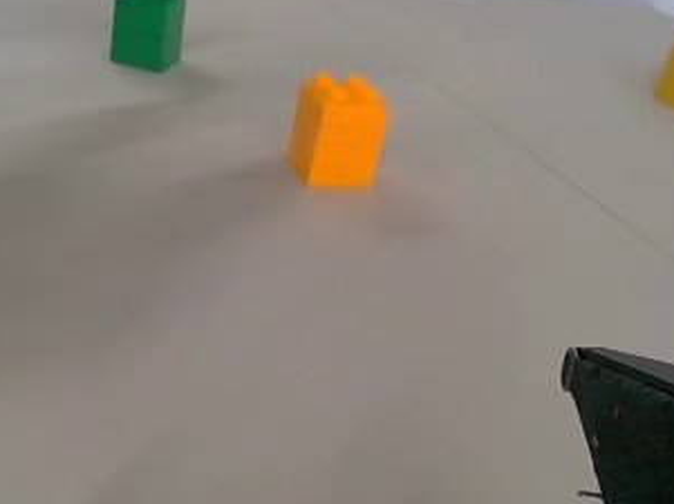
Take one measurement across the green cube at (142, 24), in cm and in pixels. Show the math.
Real size ≈ 3.8 cm
Edges: (115, 22), (182, 27)
Size in the image = √((182 - 115)² + (27 - 22)²) = 67 px
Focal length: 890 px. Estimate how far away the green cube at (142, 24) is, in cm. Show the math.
Distance from the camera = focal length · real size / size in the image = 890 · 3.8 / 67 = 50.5 cm
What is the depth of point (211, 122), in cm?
43.6
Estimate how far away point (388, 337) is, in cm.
29.3
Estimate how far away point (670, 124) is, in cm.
55.6
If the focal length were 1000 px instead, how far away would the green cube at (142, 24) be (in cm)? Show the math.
Distance from the camera = focal length · real size / size in the image = 1000 · 3.8 / 67 = 56.7 cm
